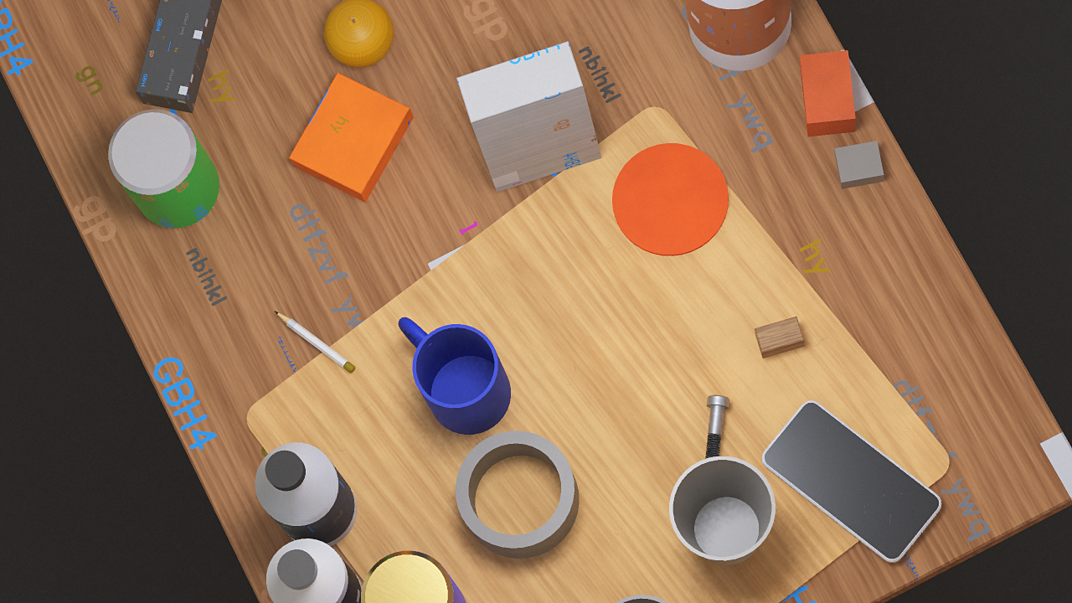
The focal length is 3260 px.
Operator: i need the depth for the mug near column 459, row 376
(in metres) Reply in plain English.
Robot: I'd estimate 2.73 m.
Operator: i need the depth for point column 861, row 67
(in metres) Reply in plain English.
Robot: I'd estimate 3.66 m.
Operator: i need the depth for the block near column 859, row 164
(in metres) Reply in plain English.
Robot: I'd estimate 2.73 m.
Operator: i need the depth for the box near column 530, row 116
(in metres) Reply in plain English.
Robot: I'd estimate 2.61 m.
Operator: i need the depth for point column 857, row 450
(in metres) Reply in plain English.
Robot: I'd estimate 2.67 m.
